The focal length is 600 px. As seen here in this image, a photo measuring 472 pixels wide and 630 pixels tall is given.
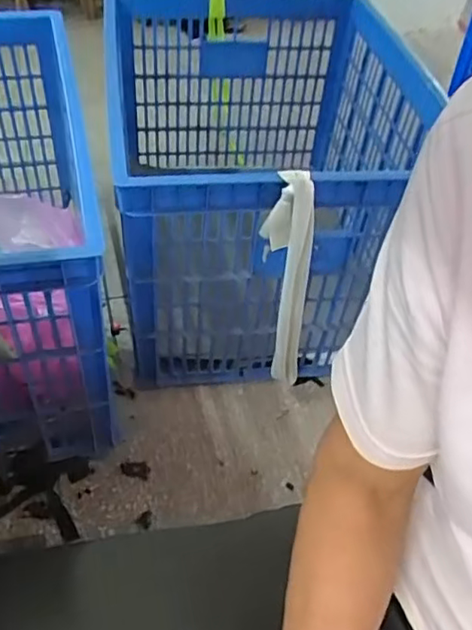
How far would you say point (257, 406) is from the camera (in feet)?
4.015

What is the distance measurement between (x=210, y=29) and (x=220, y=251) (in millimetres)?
875

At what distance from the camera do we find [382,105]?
55.00 inches

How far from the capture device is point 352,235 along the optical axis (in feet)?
3.400

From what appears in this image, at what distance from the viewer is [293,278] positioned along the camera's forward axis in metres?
1.076

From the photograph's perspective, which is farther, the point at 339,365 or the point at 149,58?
the point at 149,58

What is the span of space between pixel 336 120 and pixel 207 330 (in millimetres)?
841

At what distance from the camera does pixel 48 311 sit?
882mm

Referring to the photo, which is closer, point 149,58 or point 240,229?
point 240,229

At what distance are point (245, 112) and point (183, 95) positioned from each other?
17.5 centimetres

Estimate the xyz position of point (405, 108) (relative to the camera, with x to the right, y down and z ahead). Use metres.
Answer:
(0.352, -0.428, 1.307)

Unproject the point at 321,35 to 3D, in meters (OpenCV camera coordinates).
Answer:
(0.215, -0.709, 1.606)

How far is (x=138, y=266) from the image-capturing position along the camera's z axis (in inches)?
39.72

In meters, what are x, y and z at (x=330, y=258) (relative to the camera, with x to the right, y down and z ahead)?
(0.164, -0.097, 1.071)

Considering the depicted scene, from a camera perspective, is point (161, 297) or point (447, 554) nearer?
point (447, 554)

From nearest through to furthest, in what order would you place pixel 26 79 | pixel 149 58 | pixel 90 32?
pixel 26 79
pixel 149 58
pixel 90 32

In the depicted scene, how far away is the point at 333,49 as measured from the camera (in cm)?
158.9

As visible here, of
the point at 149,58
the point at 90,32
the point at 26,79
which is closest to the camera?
the point at 26,79

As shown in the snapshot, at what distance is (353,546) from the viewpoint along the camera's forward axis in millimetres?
355

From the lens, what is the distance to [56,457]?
109.2 cm

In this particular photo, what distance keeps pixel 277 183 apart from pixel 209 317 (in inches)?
11.45

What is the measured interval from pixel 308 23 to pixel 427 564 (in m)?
1.500

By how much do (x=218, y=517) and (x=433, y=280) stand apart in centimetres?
89.1
